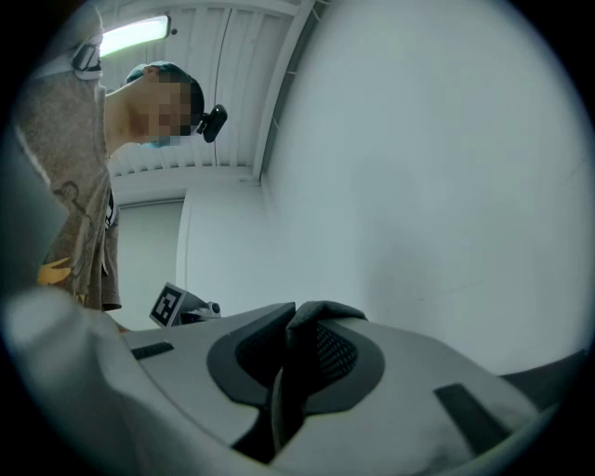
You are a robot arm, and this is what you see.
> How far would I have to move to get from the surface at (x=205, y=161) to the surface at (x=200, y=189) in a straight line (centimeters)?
42.2 cm
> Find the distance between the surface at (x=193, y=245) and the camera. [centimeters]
123.6 cm
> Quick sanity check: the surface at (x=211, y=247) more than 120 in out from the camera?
no
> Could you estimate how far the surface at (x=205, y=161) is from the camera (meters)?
1.583 m
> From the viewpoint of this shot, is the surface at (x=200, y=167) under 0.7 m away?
no
